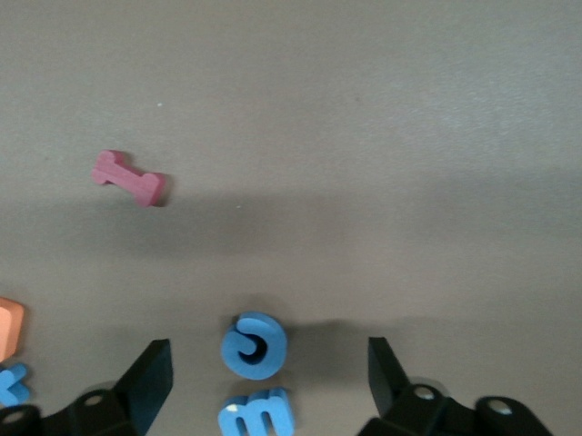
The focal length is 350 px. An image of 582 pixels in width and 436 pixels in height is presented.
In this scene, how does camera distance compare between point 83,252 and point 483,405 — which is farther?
point 83,252

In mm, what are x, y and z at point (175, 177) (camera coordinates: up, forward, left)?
(21, 172, 58)

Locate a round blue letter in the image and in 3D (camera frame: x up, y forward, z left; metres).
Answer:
[254,345], at (-0.062, 0.172, 0.019)

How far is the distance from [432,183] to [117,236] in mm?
156

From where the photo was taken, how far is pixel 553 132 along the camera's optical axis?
0.156 m

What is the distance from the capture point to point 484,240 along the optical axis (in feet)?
0.539

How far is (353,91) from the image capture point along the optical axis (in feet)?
0.527

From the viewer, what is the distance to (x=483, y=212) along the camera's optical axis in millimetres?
163

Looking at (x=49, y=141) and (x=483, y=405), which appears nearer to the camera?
(x=483, y=405)

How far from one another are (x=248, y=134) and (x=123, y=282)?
10.0 cm

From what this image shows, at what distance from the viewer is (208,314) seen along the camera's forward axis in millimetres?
179

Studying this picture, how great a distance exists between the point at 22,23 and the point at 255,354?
198 millimetres

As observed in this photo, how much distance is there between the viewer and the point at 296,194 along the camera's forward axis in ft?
0.552

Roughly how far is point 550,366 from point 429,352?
5.8 centimetres

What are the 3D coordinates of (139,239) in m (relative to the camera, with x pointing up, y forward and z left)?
(-0.010, 0.177, 0.077)

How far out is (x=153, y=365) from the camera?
13.0 centimetres

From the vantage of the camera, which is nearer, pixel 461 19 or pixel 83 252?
pixel 461 19

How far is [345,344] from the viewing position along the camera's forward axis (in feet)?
0.577
